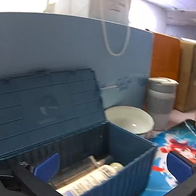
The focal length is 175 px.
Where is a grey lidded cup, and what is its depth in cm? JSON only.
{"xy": [162, 101], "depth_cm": 45.4}
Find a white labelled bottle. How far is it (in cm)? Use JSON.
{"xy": [90, 180], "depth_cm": 21.8}
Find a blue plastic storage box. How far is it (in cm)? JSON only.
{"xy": [127, 173], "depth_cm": 20.5}
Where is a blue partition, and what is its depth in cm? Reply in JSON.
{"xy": [42, 43], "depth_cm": 22.6}
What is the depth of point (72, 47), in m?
0.268
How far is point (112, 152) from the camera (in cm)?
31.9
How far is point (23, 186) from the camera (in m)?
0.069
